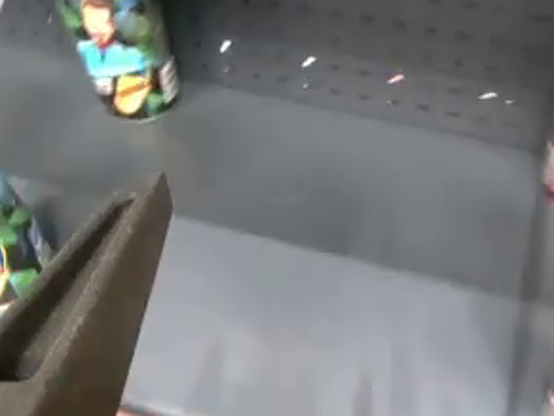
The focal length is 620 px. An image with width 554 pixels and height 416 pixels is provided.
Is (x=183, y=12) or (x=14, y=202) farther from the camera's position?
(x=183, y=12)

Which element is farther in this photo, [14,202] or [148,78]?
[148,78]

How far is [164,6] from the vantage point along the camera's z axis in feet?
1.751

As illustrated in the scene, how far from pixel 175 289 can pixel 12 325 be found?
362 millimetres

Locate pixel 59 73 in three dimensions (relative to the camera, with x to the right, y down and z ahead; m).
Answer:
(-0.199, -0.126, 0.619)

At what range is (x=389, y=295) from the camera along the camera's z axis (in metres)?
0.436

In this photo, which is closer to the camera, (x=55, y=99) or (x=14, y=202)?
(x=14, y=202)

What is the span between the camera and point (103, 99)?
555 millimetres

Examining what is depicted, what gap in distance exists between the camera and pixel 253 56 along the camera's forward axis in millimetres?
533

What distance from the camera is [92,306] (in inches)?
3.64

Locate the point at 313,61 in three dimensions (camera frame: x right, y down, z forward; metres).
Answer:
(0.032, -0.121, 0.517)

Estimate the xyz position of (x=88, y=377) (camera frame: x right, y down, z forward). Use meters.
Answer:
(-0.026, 0.023, 0.090)

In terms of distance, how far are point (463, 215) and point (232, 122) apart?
0.218 meters

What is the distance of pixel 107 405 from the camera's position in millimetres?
97

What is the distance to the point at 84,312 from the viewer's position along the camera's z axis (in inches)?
3.58

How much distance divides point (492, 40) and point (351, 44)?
110mm

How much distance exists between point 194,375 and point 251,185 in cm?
16.6

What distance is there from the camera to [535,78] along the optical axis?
461mm

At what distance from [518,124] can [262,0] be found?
0.751 feet

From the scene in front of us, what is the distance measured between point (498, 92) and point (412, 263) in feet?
0.512

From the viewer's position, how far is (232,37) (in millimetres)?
529
